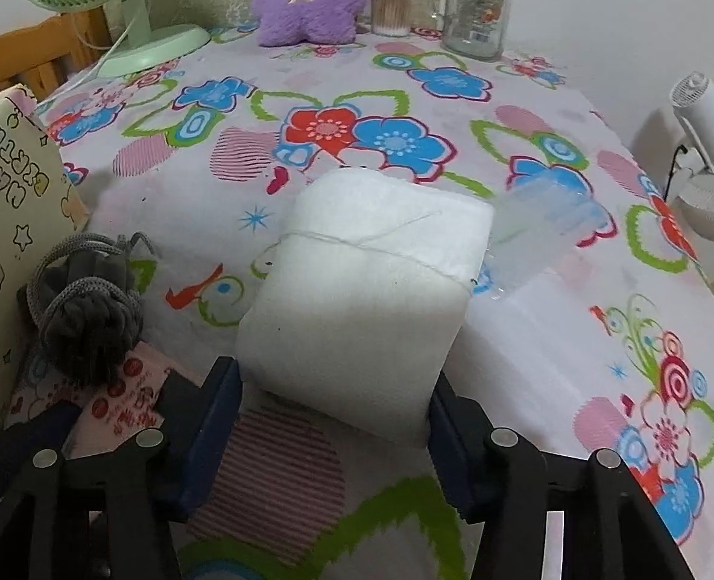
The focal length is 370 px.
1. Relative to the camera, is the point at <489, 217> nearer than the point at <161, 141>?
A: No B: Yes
B
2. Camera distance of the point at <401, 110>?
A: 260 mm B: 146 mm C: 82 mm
A
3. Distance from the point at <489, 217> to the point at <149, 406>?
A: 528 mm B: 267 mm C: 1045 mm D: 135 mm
D
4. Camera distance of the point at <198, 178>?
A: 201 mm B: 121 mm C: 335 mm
A
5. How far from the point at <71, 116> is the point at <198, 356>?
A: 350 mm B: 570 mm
A
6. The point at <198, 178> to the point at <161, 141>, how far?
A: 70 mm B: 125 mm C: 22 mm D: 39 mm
A
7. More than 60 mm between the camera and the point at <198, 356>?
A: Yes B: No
A
